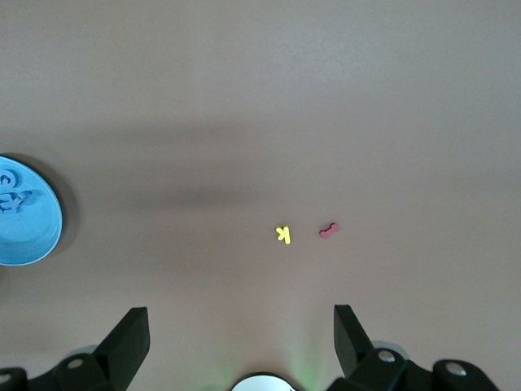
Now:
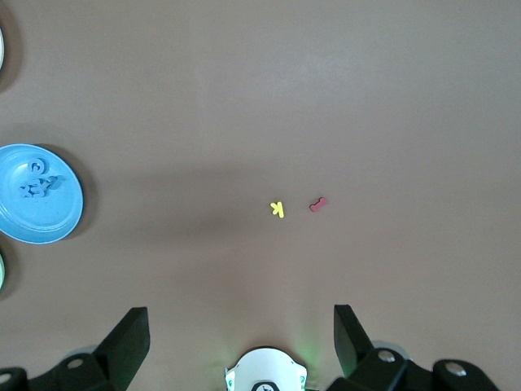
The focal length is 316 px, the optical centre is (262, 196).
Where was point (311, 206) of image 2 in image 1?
[321, 232]
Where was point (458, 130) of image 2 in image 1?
[493, 155]
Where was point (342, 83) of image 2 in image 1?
[366, 96]
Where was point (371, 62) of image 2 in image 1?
[402, 73]
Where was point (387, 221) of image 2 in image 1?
[404, 249]
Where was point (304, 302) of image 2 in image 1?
[306, 329]
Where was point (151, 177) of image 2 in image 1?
[140, 195]
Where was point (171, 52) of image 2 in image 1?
[165, 51]
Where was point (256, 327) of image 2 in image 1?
[254, 352]
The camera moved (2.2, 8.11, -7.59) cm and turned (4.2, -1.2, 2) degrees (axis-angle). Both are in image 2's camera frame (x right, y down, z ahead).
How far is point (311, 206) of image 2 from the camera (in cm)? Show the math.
Same point in image 1: (321, 232)
Lens distortion: small
With the camera's turn undone = (321, 232) rotated by (-4.2, 1.2, -2) degrees = (330, 254)
Shift in y = 254 − 206 = 48 px
Pixels from centre = 254 − 196 = 58 px
Depth = (focal length × move down − pixels from centre × move ahead) / shift = (316 × 8.11 − 58 × (-7.59)) / 48 = (2562.76 − (-440.22)) / 48 = 3002.98 / 48 = 62.6 cm
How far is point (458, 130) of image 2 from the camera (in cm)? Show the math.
Same point in image 1: (493, 155)
Lens distortion: small
With the camera's turn undone = (493, 155) rotated by (-4.2, 1.2, -2) degrees = (500, 170)
Shift in x = 500 − 458 = 42 px
Pixels from centre = 500 − 262 = 238 px
Depth = (focal length × move right − pixels from centre × move ahead) / shift = (316 × 2.2 − 238 × (-7.59)) / 42 = (695.2 − (-1806.42)) / 42 = 2501.62 / 42 = 59.6 cm
